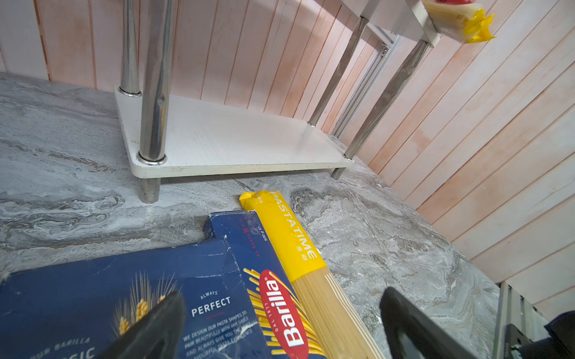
tool-frame planar TCP move to the wide Barilla box at pixel (292, 340): Right 1.0 centimeters and down 8.6 centimeters
EE-frame vertical error the outer yellow bag at pixel (346, 340): Down 15.6 centimeters
the outer yellow bag at pixel (346, 340) horizontal side vs hand: Right
